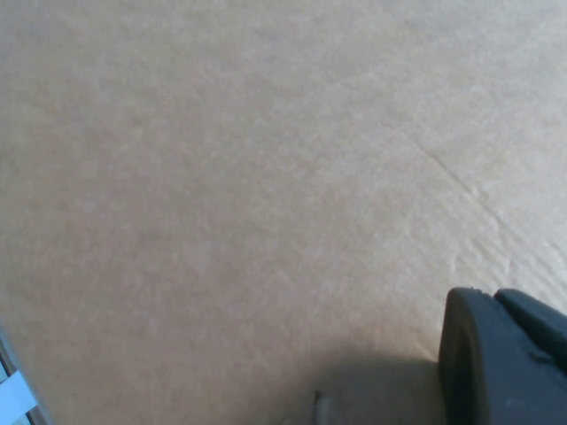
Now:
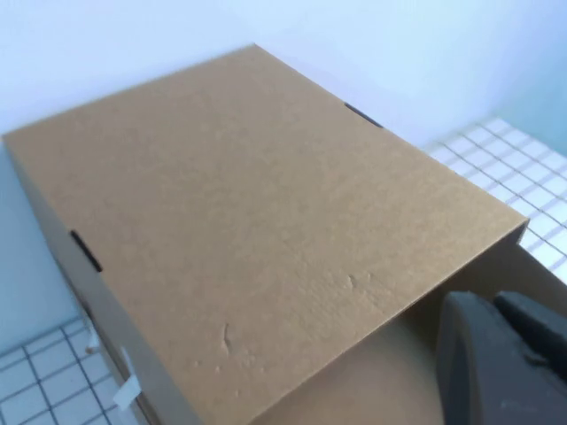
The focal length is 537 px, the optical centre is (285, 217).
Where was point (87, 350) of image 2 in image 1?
out of view
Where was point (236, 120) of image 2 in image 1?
out of view
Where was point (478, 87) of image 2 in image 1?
out of view
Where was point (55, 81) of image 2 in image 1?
out of view
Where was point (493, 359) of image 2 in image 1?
on the gripper
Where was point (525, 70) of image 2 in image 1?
out of view
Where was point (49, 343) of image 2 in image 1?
out of view
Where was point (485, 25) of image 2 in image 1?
out of view
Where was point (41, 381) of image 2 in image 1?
out of view
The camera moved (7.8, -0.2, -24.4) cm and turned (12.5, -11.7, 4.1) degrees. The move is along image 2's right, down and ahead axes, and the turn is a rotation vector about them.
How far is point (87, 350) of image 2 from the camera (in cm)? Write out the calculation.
In image 1: out of view, so can't triangulate
Estimated depth ≈ 63.2 cm
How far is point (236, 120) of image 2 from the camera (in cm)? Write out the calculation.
In image 1: out of view, so can't triangulate
Estimated depth ≈ 41.6 cm
